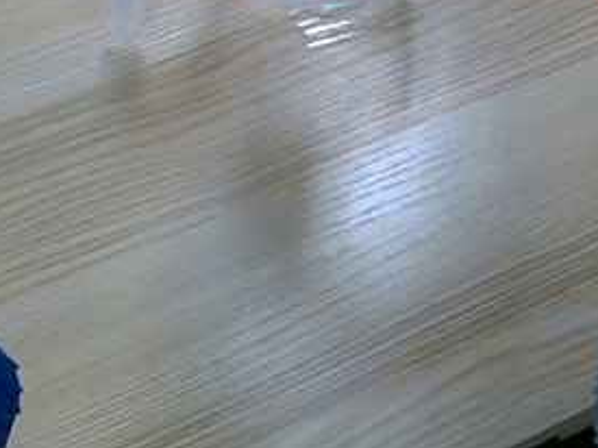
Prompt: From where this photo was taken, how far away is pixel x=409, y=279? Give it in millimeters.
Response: It's 296 millimeters away.

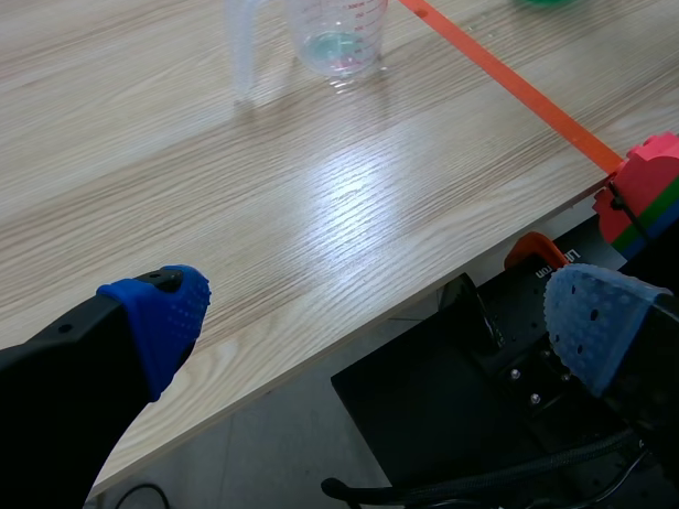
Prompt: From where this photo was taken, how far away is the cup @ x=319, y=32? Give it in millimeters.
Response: It's 333 millimeters away.

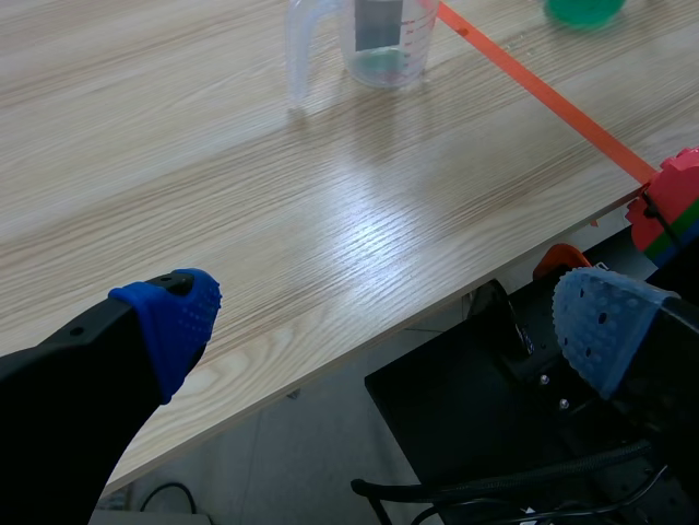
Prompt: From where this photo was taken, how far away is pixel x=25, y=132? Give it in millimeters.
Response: It's 370 millimeters away.

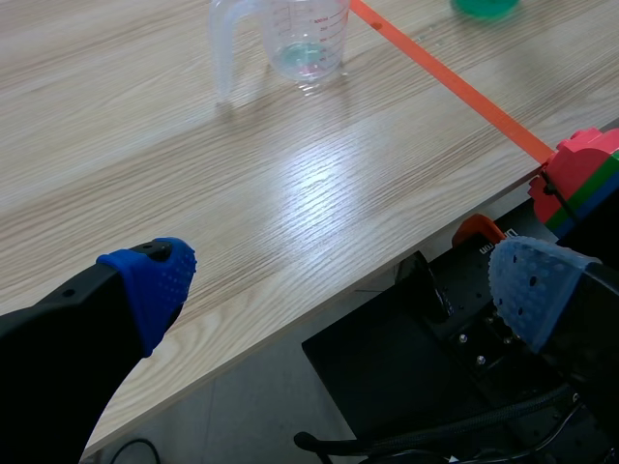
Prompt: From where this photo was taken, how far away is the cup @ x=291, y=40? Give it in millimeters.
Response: It's 327 millimeters away.

